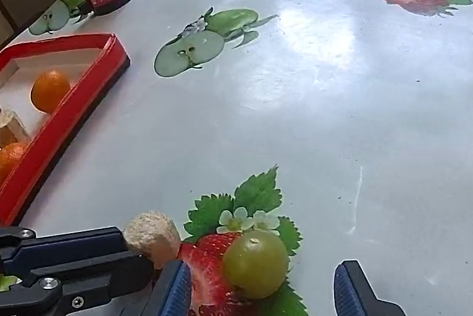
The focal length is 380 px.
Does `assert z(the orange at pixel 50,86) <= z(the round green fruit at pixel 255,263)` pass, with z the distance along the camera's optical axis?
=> no
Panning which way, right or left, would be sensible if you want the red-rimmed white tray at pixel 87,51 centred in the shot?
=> left
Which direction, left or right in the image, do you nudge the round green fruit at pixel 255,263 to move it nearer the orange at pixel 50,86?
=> left
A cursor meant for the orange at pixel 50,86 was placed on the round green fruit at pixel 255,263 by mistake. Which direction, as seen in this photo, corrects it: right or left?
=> left
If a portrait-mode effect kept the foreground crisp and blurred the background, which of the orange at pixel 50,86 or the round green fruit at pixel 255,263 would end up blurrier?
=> the orange
